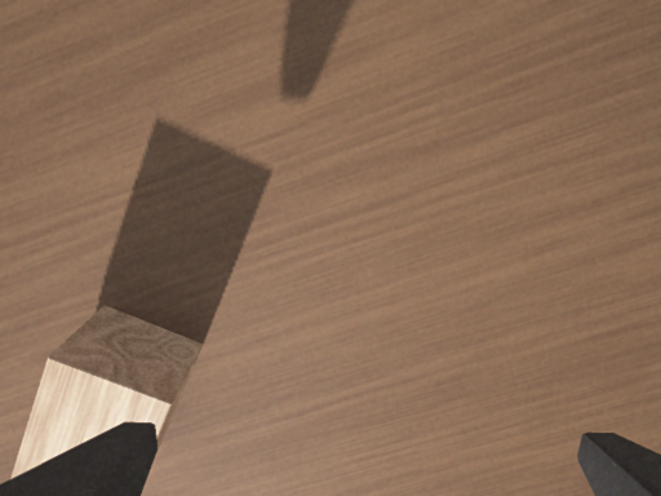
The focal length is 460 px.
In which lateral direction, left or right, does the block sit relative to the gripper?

Left

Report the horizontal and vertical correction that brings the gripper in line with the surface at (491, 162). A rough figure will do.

4 cm to the right and 6 cm up

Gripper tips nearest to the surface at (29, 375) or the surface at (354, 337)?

The surface at (354, 337)

